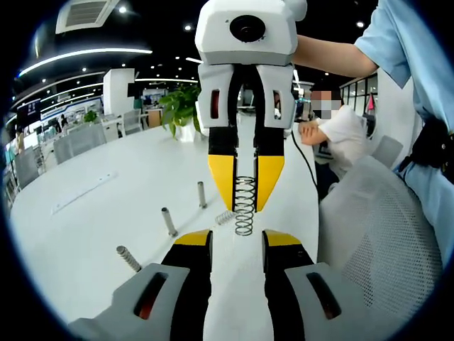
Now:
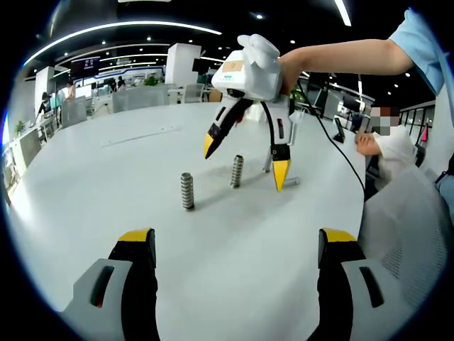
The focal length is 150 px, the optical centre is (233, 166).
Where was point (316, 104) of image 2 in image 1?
[253, 104]
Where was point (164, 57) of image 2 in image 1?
[101, 87]
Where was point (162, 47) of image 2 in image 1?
[97, 76]
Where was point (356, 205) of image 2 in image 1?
[311, 208]
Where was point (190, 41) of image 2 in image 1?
[123, 65]
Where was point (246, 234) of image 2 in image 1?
hidden
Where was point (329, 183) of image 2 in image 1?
[276, 196]
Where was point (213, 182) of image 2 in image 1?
[156, 234]
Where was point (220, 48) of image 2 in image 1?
[152, 67]
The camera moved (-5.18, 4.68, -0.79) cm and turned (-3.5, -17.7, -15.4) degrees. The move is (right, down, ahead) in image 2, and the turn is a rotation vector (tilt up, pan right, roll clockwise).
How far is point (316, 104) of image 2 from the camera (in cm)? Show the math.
Same point in image 1: (253, 104)
Lens distortion: too large to triangulate
Estimated depth ≈ 157.1 cm
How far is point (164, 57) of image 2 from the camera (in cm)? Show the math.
Same point in image 1: (101, 87)
Lens distortion: too large to triangulate
Estimated depth ≈ 461.1 cm
